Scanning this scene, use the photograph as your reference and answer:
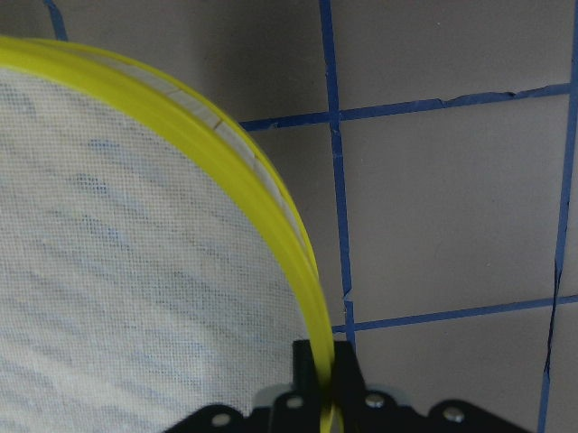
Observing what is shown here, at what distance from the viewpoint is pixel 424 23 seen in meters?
0.38

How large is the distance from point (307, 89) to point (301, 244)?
29.8cm

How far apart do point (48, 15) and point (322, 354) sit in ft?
1.28

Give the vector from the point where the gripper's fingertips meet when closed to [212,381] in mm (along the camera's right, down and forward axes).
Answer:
(-44, 10, 12)

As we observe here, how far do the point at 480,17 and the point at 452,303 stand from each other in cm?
29.7

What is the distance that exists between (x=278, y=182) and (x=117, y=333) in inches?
3.54

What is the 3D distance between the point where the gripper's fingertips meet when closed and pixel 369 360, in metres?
0.36

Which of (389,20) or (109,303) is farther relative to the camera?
(389,20)

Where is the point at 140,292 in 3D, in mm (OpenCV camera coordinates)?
(-58, 29, 162)

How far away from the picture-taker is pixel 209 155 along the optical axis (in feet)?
0.38

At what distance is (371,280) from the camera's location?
0.46 m

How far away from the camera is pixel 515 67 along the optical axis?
39.9 cm

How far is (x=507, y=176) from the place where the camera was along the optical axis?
17.05 inches

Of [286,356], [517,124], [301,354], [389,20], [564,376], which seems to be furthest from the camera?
[564,376]

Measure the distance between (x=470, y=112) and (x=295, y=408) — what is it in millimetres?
379

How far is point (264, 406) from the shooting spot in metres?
0.12

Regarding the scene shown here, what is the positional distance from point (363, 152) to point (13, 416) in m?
0.34

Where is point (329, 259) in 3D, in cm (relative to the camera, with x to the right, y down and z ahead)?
(4.1, 4.6, 45.4)

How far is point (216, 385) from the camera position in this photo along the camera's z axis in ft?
0.57

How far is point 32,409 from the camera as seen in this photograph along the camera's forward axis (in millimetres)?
173

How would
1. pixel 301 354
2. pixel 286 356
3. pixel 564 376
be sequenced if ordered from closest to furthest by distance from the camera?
pixel 301 354
pixel 286 356
pixel 564 376

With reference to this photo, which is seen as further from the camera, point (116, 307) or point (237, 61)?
point (237, 61)

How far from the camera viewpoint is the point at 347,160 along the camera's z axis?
0.42 meters

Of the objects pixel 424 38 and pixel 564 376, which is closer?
pixel 424 38

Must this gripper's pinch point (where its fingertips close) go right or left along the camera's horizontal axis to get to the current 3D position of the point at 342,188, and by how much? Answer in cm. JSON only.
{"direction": "right", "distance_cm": 4.1}

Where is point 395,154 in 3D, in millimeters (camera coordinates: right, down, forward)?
(104, -62, 421)

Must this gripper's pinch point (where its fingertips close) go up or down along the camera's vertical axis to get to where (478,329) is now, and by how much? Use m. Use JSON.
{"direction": "down", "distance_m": 0.075}
